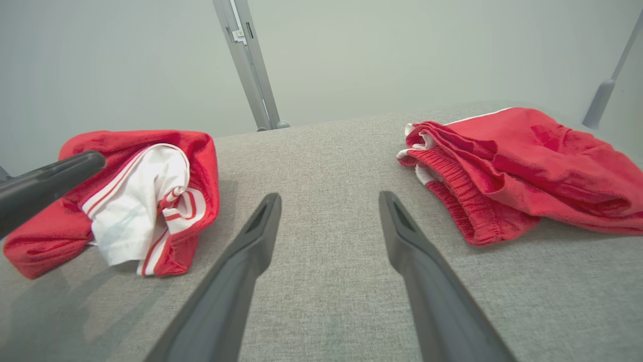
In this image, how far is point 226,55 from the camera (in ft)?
2.072

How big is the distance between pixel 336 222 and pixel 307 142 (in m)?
0.160

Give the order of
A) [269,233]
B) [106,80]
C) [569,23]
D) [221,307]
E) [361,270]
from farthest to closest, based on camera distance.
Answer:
[106,80], [569,23], [361,270], [269,233], [221,307]

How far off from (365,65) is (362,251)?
1.910 feet

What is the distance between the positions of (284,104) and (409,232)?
690 millimetres

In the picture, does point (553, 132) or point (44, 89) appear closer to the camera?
point (553, 132)

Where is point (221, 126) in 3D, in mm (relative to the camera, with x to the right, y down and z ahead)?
(-300, -161, 750)

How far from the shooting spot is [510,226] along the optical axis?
0.161 m

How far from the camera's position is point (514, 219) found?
0.523ft

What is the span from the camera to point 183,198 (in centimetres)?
20.8

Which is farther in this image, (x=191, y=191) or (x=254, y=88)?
(x=254, y=88)

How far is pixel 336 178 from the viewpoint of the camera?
0.262m

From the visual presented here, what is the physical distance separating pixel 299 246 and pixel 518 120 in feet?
0.769

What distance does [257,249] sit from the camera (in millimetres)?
80

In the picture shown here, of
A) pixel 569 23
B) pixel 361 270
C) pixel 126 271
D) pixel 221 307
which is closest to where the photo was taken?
pixel 221 307

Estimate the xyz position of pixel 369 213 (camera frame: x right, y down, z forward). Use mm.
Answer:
(43, 29, 217)

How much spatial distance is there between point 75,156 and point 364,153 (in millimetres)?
262

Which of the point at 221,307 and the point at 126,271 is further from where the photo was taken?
the point at 126,271

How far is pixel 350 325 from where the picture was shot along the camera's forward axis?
152mm

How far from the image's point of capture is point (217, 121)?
0.739m

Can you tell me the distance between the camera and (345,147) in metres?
0.313

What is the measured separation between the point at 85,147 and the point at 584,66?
1.040m

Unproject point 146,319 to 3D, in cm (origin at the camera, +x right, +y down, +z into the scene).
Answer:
(-12.3, 9.9, 17.2)
